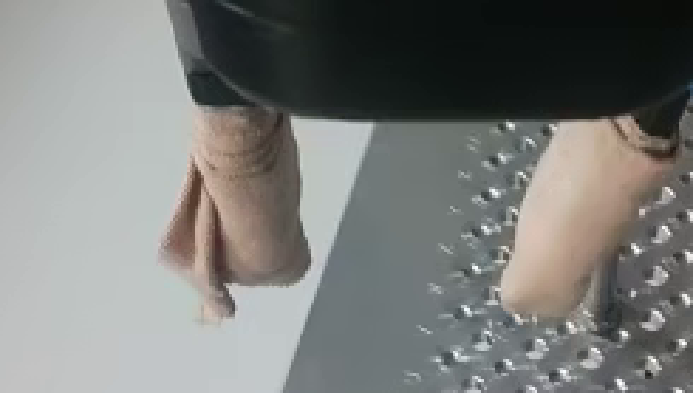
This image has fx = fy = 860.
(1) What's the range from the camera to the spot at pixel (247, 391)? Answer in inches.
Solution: Approximately 44.9 in.
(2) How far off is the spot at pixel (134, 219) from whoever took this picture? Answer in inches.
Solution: Approximately 54.2 in.
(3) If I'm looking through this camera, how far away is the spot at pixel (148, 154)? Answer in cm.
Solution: Approximately 146.0 cm.
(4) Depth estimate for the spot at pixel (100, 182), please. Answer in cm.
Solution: Approximately 144.1 cm.
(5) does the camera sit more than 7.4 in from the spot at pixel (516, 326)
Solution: Yes.
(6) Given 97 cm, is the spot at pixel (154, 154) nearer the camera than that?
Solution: No.
